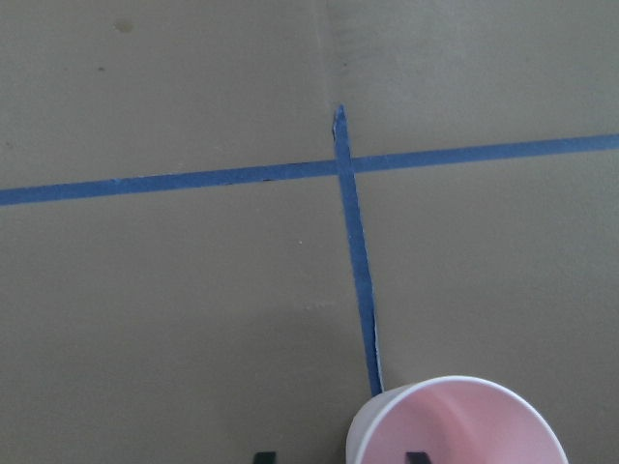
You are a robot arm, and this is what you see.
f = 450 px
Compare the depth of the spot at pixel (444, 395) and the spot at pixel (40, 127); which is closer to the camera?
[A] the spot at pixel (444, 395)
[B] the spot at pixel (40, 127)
A
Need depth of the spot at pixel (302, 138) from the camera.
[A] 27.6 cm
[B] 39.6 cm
A
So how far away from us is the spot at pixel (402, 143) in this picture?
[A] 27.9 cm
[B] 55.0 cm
A
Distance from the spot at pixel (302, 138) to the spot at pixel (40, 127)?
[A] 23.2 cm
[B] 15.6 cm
B
